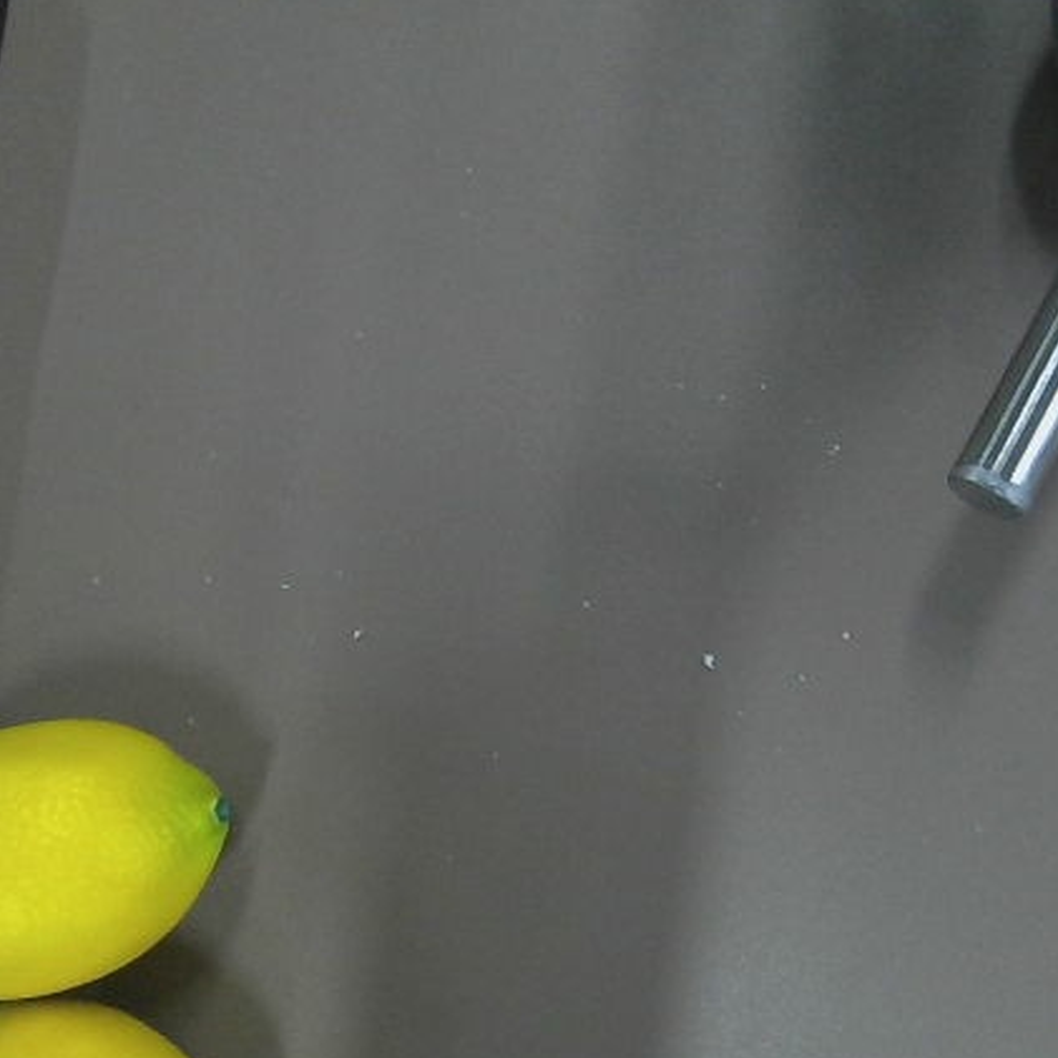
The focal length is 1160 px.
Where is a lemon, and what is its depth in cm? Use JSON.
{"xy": [46, 848], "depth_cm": 27.2}
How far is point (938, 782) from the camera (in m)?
0.31
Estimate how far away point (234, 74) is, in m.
0.33
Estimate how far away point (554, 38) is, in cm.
32.0
